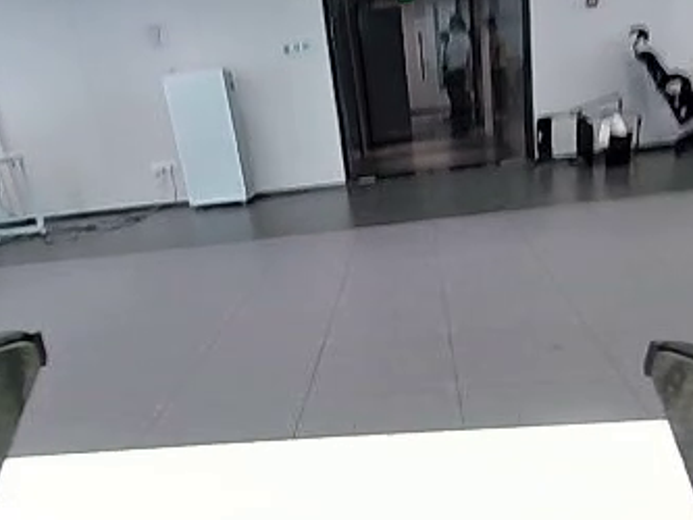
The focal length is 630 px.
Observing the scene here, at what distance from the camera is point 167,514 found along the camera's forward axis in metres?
0.35

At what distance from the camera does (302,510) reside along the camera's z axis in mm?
337

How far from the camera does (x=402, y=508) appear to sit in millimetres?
329

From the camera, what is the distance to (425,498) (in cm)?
33.4

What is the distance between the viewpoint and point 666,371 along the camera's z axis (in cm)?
8.9

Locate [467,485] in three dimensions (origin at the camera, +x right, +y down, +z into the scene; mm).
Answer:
(67, 126, 341)

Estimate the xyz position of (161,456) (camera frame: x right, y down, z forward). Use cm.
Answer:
(-12.4, 13.2, 41.4)

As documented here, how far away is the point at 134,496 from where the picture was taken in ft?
1.22

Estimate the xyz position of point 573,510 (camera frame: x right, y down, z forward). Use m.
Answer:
(0.115, 0.127, 0.310)

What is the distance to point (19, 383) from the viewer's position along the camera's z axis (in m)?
0.09

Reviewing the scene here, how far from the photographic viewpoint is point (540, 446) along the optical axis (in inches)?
14.52

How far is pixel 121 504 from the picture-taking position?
36.5cm
